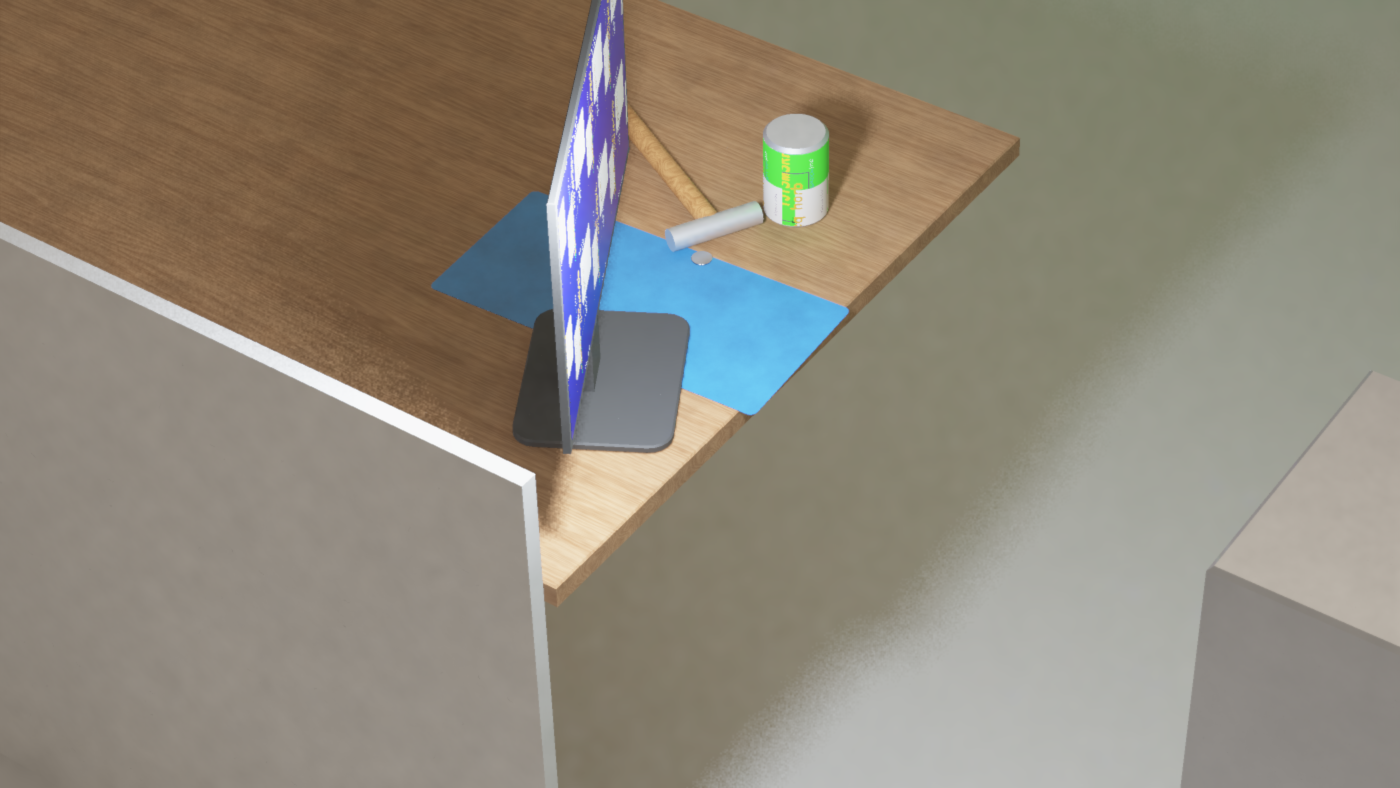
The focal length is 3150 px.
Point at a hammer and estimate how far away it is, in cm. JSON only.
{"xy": [689, 195], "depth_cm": 356.6}
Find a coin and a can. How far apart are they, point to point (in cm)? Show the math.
Coin: at (701, 258), depth ≈ 351.5 cm
Can: at (795, 170), depth ≈ 350.0 cm
Difference in the image plane ≈ 14.3 cm
Depth difference = 351.5 − 350.0 = 1.5 cm
Straight-line distance = √(difference in the image plane² + depth difference²) = √(14.3² + 1.5²) = 14.4 cm
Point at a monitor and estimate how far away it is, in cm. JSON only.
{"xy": [581, 230], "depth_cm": 308.5}
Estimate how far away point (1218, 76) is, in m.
5.020
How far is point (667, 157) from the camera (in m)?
3.619
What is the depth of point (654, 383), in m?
3.344
